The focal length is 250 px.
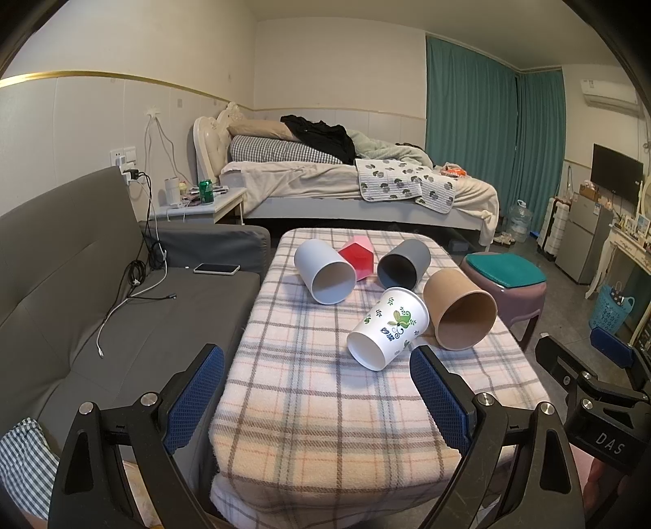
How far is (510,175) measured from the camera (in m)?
2.622

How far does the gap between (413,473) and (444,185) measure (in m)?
1.656

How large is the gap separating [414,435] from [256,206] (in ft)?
5.068

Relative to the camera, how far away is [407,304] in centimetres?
26.5

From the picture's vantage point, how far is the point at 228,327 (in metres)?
0.605

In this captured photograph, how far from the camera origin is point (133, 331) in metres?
0.553

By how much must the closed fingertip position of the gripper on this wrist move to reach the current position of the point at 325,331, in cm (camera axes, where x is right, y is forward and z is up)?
(1.2, 19.1, -3.3)

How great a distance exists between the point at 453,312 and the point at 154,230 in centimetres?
99.7

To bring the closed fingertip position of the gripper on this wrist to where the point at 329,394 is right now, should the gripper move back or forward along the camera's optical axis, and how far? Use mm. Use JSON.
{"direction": "forward", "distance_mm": 107}

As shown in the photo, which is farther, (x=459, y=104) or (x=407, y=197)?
(x=459, y=104)

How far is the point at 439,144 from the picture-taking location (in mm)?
2565

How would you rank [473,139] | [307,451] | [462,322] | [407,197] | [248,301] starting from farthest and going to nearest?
1. [473,139]
2. [407,197]
3. [248,301]
4. [462,322]
5. [307,451]

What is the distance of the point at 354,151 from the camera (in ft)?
5.634

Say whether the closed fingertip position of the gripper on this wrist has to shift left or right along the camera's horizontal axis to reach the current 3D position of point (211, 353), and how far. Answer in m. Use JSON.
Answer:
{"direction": "left", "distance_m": 0.044}

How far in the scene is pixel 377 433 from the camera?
7.71 inches

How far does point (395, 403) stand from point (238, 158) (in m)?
1.757

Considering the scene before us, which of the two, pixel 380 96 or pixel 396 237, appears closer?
pixel 396 237

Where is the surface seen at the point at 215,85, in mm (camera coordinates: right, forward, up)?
(-798, 1428, 1531)

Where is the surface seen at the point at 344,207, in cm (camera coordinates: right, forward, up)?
(17.8, 151.1, 44.2)

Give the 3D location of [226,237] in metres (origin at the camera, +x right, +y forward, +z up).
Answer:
(-0.318, 0.842, 0.147)

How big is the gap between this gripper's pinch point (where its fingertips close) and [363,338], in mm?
128

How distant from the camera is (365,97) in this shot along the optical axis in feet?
7.601

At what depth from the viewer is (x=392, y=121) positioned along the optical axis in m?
2.450

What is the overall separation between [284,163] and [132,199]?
96.4 cm

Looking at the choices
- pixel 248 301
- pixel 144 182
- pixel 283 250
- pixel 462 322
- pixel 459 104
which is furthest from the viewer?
pixel 459 104

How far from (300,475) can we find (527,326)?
90.2cm

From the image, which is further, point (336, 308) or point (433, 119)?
point (433, 119)
